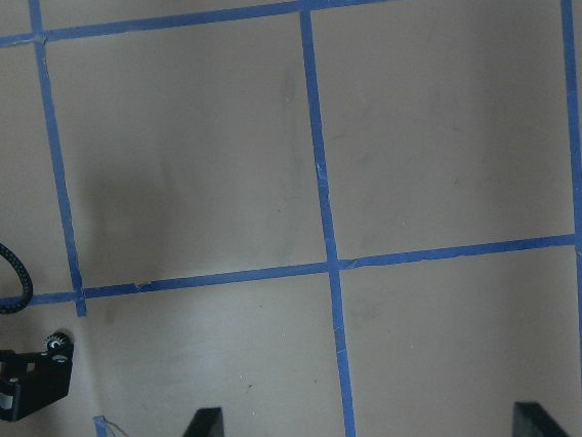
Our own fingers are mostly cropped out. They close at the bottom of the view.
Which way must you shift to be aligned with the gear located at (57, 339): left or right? left
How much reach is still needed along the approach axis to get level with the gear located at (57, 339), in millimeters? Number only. 286
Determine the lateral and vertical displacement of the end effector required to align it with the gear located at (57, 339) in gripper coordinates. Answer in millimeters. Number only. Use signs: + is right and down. [-272, 65]
